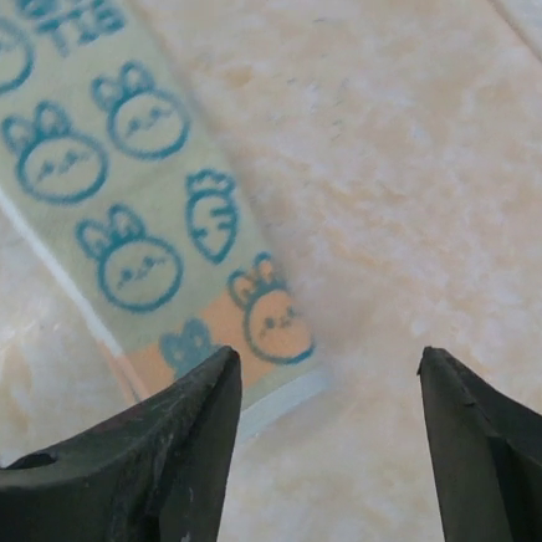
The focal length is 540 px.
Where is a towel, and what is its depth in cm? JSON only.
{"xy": [31, 57], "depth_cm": 33.3}
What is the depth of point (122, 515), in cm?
6.7
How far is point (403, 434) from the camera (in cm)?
39.0
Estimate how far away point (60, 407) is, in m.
0.320
